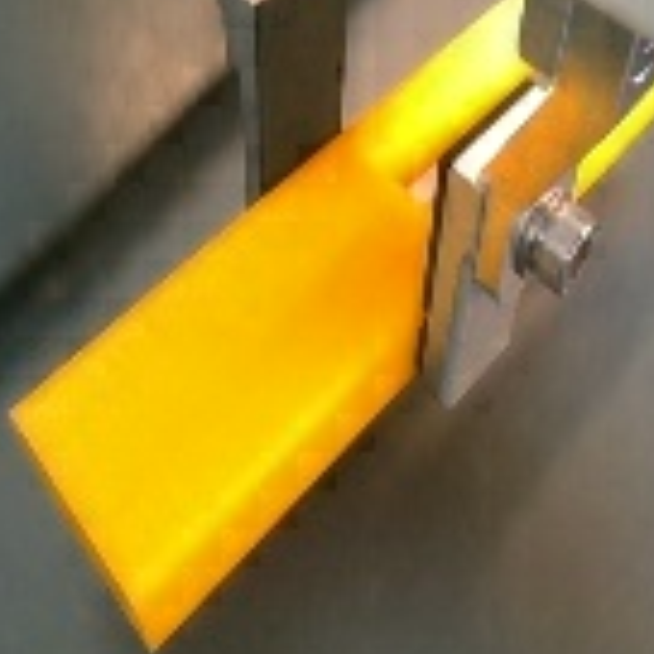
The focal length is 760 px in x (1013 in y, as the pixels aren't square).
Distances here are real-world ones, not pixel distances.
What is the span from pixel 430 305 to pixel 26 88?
0.111 m

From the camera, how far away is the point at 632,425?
163 millimetres

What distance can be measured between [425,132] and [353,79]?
2.77 inches

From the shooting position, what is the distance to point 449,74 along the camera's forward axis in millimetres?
165

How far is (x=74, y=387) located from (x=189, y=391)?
18 mm

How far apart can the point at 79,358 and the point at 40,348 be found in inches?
2.35

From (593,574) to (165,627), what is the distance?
8.5 cm

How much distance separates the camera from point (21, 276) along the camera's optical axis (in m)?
0.178

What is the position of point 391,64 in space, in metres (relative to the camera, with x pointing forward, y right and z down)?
(0.226, 0.019, -0.057)

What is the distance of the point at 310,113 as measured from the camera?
146 millimetres

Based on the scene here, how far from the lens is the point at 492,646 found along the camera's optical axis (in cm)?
13.9

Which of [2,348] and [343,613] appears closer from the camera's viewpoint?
[343,613]

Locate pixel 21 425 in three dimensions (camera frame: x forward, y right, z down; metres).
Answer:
(0.115, -0.047, 0.011)

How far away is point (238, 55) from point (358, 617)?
81mm

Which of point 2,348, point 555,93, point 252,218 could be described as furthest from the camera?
point 2,348

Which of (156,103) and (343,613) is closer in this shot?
(343,613)

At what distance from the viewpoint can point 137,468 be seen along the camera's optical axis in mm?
112

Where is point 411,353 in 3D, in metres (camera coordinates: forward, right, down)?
(0.131, 0.015, 0.004)

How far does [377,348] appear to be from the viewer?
0.126 meters

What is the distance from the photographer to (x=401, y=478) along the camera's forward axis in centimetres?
15.7

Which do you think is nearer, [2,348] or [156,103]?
[2,348]

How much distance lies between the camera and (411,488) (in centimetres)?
15.6

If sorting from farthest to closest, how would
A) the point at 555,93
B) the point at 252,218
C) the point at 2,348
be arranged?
1. the point at 2,348
2. the point at 252,218
3. the point at 555,93
